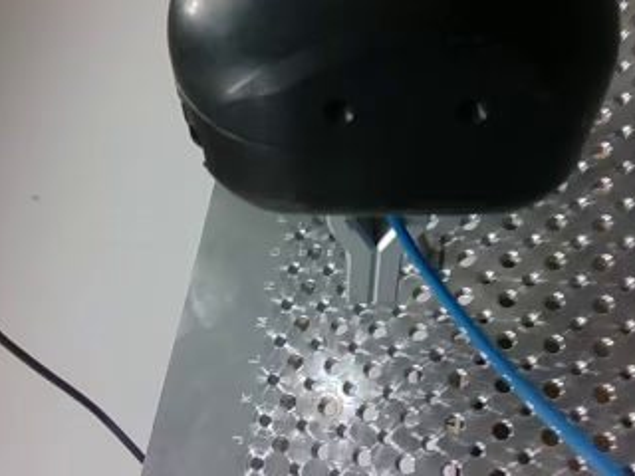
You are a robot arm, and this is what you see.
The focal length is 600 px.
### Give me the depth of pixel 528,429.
Along the camera's viewing axis, pixel 528,429 is 25.6cm out.

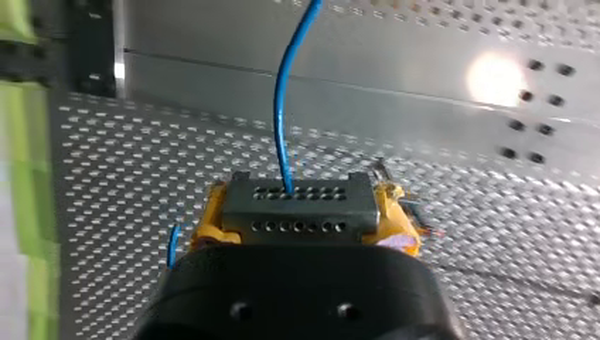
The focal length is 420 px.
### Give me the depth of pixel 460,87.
Along the camera's viewing axis, pixel 460,87 is 43.1cm out.

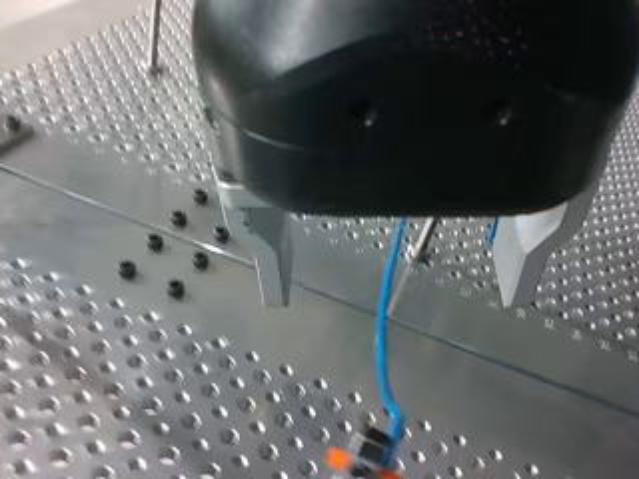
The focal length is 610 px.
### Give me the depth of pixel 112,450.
Along the camera's viewing axis, pixel 112,450 is 27.2cm out.

